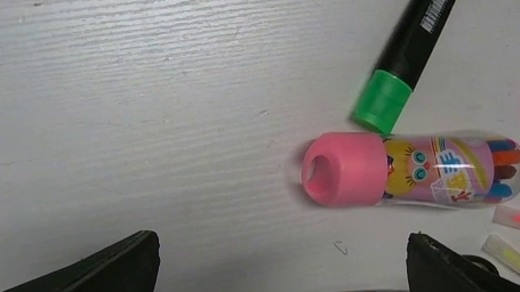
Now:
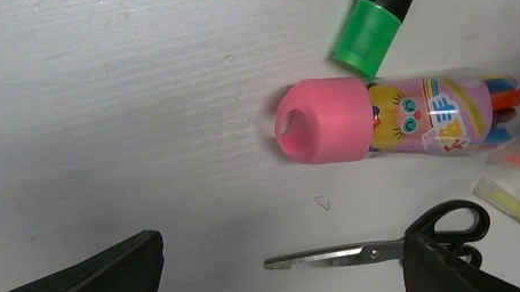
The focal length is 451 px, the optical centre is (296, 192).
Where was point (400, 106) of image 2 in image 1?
[411, 157]
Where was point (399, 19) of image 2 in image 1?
[410, 88]
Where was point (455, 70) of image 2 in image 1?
[461, 135]
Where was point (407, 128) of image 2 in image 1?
[417, 176]
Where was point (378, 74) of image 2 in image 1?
[393, 131]
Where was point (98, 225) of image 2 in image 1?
hidden
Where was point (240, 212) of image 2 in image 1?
[266, 250]
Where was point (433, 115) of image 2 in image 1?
[441, 168]
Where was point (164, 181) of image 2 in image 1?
[201, 216]
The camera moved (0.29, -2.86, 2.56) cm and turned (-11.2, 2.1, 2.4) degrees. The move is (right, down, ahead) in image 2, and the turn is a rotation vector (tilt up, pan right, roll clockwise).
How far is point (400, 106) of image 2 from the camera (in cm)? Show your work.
Match in image 1: (411, 157)
Lens distortion: small
Corrected for the turn = (411, 157) rotated by (11.2, -2.1, -2.4) degrees = (394, 62)
Parallax in y = 62 - 106 = -44 px
Pixels from centre = 62 - 192 = -130 px
Depth = (focal length * move down - pixels from centre * move ahead) / parallax = (451 * (-2.86) - (-130) * 2.56) / (-44) = (-1289.86 - (-332.8)) / (-44) = -957.06 / (-44) = 21.8 cm
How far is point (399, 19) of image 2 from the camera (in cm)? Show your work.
Match in image 1: (410, 88)
Lens distortion: small
Corrected for the turn = (410, 88) rotated by (11.2, -2.1, -2.4) degrees = (393, -14)
Parallax in y = -14 - 19 = -33 px
Pixels from centre = -14 - 192 = -206 px
Depth = (focal length * move down - pixels from centre * move ahead) / parallax = (451 * (-2.86) - (-206) * 2.56) / (-33) = (-1289.86 - (-527.36)) / (-33) = -762.5 / (-33) = 23.1 cm
